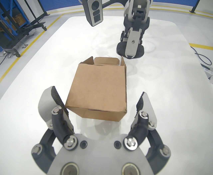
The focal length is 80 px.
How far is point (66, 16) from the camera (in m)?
2.211
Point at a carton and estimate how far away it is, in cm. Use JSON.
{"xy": [99, 89], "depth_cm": 11.2}
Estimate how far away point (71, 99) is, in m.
0.107
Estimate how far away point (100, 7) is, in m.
0.156
